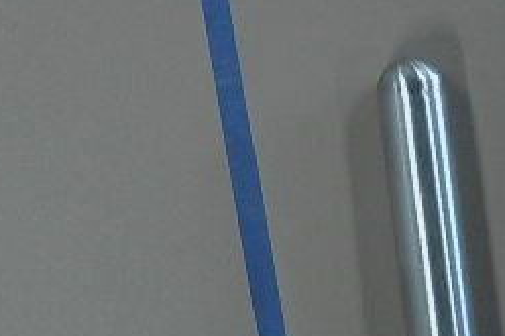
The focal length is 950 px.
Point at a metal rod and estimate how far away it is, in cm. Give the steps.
Pixel: (412, 90)
Opposite edges: (408, 319), (470, 311)
Size in pixels = √((470 − 408)² + (319 − 311)²) = 63 px
Real size ≈ 2.2 cm
Depth = focal length × real size ÷ size in pixels = 950 × 2.2 ÷ 63 = 33.2 cm
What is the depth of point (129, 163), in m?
0.34
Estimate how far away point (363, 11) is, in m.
0.34
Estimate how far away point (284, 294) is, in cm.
34.1
